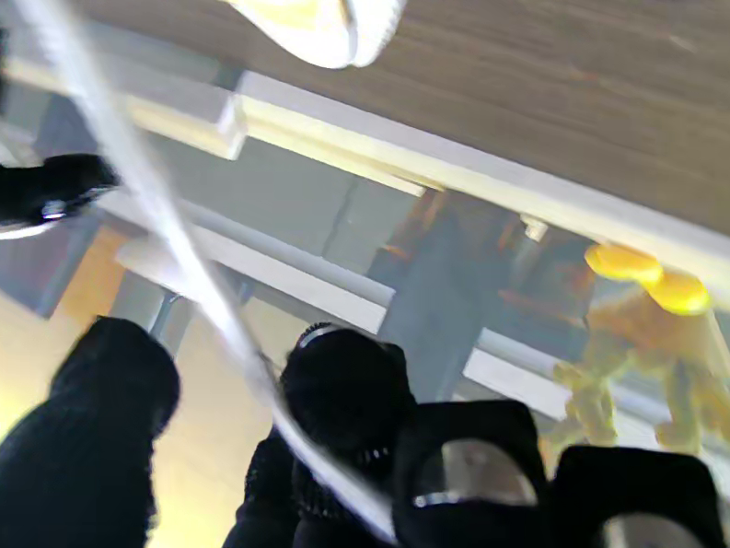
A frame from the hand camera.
(1) The spot at x=497, y=387 — depth, in m?
Solution: 0.399 m
(2) So how far away from us is the spot at x=475, y=243 in this picture, in m?
Solution: 0.421 m
(3) How far is the spot at x=468, y=270 from me, looking through this camera, in m?
Solution: 0.422 m
